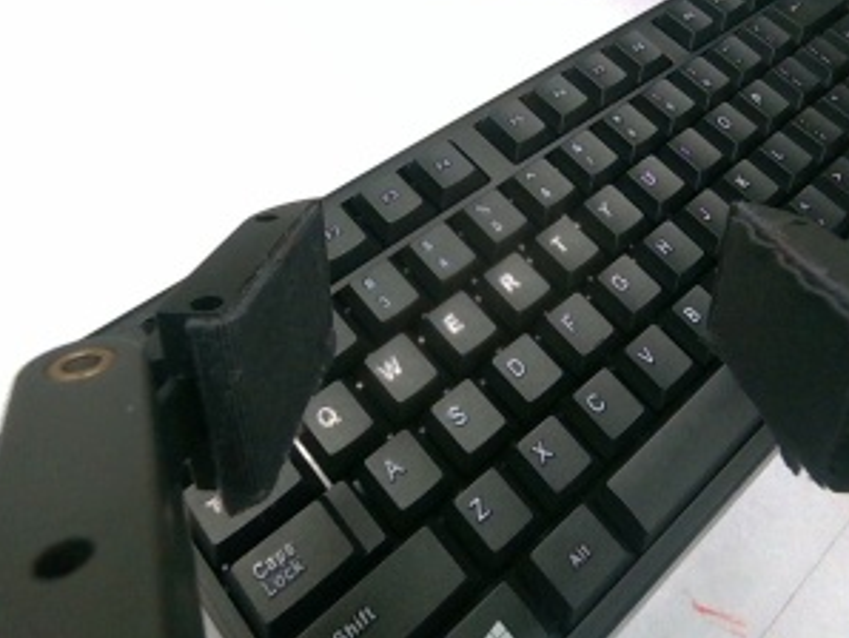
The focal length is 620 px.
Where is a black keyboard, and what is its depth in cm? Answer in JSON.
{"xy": [534, 440], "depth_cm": 14.2}
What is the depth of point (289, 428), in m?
0.094
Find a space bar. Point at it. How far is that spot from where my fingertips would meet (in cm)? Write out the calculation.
Where the fingertips would meet: at (509, 275), depth: about 10.8 cm
Space bar: at (668, 471), depth: about 14.3 cm
Forward = object depth - fingertip depth = 14.3 - 10.8 = 3.5 cm
Right of the fingertips: about 3.8 cm
Down from the fingertips: about 4.4 cm
Straight-line distance = sqrt(forward^2 + right^2 + down^2) = sqrt(3.5^2 + 3.8^2 + 4.4^2) = 6.8 cm
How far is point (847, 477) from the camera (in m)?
0.082
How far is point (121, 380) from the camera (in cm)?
7.1
